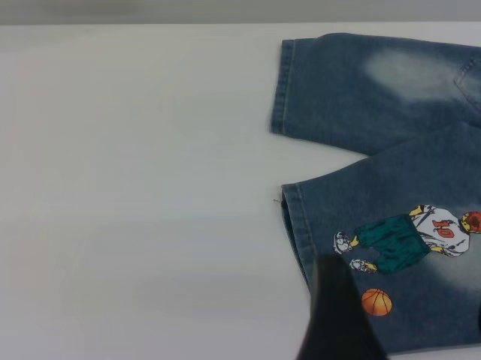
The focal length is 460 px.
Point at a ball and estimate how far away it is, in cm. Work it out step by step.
Position in the image: (376, 302)
Edges: (376, 289), (376, 316)
Apparent size = 316 - 289 = 27 px
Real size ≈ 2.6 cm
Depth = focal length · real size / apparent size = 460 · 2.6 / 27 = 44.3 cm
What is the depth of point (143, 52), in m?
0.66
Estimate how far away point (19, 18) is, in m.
0.70
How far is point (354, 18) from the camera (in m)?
0.74
